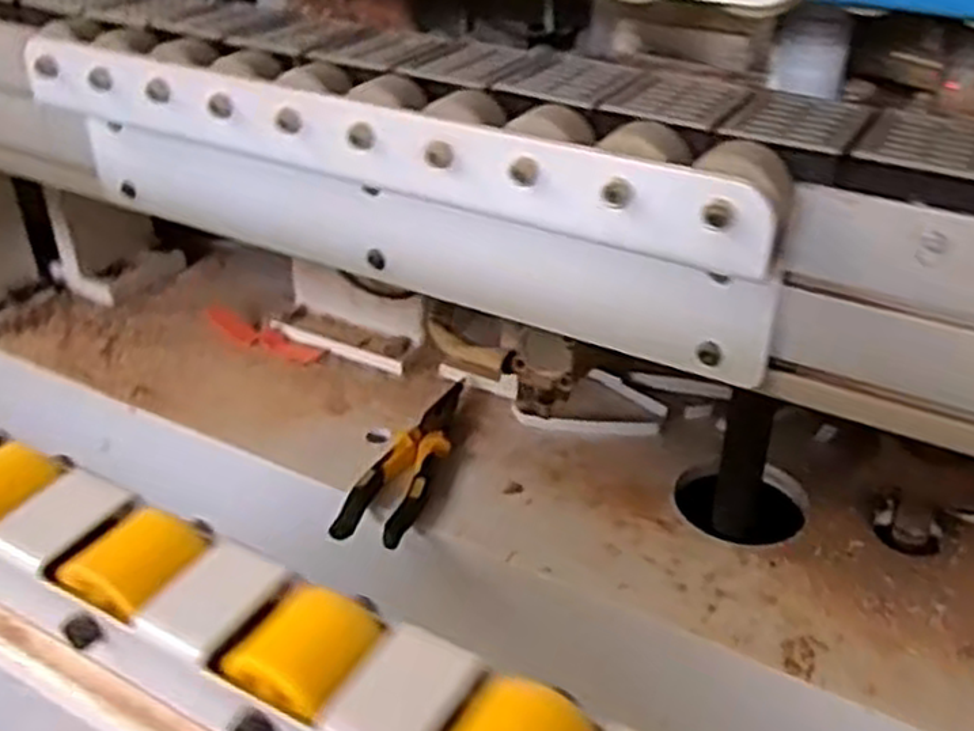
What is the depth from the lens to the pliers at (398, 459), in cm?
73.8
